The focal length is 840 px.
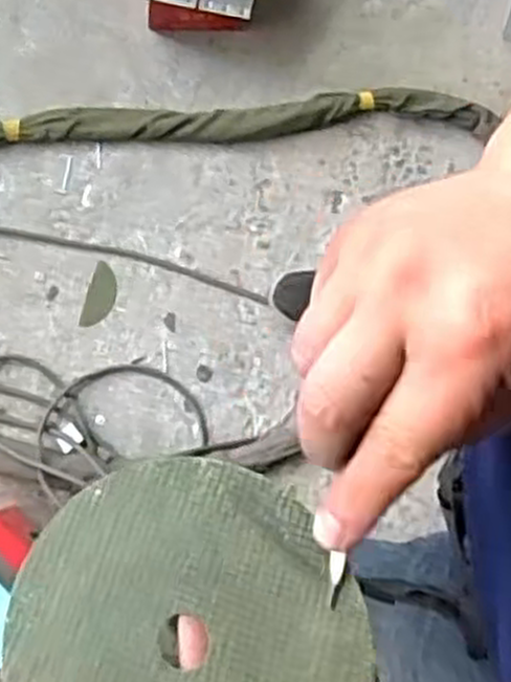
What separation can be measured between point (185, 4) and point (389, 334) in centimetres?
110.6

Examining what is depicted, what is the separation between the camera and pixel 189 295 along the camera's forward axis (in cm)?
131.6

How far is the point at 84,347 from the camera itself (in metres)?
1.294

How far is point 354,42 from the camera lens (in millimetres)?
1386

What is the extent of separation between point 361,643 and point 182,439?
101.3 cm

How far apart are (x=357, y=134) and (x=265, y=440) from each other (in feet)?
1.660

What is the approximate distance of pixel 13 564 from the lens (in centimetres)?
103.8

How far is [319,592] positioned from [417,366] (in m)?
0.083

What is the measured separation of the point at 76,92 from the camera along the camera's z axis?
1.324 meters

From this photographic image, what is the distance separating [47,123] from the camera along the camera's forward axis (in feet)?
4.286

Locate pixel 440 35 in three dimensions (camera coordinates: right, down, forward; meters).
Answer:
(0.307, -0.513, 1.393)

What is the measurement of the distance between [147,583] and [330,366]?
0.310 feet

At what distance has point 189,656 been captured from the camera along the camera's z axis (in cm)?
28.0

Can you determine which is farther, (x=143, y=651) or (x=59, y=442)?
(x=59, y=442)

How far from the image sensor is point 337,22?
4.576 ft

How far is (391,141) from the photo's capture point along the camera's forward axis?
1.362 meters

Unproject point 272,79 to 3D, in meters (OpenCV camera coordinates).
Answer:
(0.029, -0.436, 1.361)

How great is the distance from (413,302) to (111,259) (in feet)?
3.585

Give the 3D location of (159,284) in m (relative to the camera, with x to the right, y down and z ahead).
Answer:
(-0.153, -0.092, 1.314)
